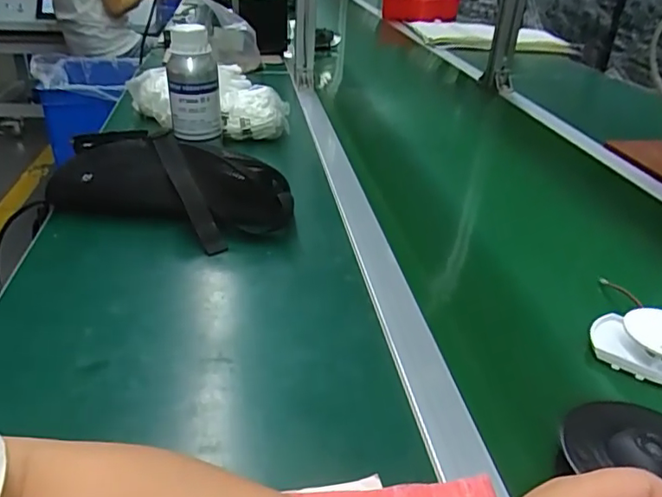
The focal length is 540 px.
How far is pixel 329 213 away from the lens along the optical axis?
64.0 cm

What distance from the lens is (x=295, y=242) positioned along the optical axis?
1.969 ft

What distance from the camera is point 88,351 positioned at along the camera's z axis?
1.429 ft

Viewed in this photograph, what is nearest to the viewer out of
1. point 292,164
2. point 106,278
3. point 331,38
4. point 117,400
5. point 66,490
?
point 66,490

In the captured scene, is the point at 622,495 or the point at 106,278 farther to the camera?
the point at 106,278

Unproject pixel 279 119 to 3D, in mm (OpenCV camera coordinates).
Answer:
(-82, -204, 850)

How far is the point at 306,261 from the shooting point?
57.1 centimetres

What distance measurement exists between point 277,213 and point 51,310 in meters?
0.249

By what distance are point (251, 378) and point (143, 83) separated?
0.668 meters

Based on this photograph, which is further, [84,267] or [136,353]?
[84,267]

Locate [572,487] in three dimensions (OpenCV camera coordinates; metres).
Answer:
(0.110, 0.109, 0.253)

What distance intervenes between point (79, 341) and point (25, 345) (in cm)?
4.2

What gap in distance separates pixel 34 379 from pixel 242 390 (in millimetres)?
162

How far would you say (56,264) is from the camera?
540mm

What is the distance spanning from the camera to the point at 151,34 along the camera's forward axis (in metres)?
2.552

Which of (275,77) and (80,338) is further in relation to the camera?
(275,77)

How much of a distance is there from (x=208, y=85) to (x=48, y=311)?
0.407m

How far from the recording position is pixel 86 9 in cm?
216.5

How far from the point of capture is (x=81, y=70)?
6.544 feet

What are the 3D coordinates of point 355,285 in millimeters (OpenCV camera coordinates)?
(23, 36, 532)

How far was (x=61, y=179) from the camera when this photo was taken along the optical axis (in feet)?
2.121

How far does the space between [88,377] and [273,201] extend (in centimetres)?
27.7

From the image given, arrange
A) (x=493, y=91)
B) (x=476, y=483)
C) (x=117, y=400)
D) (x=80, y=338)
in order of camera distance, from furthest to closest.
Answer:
1. (x=493, y=91)
2. (x=80, y=338)
3. (x=117, y=400)
4. (x=476, y=483)
